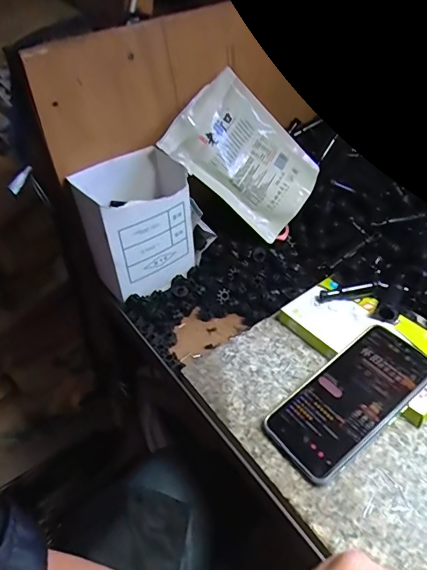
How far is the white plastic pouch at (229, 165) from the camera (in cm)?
55.8
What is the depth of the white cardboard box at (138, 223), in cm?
53.6
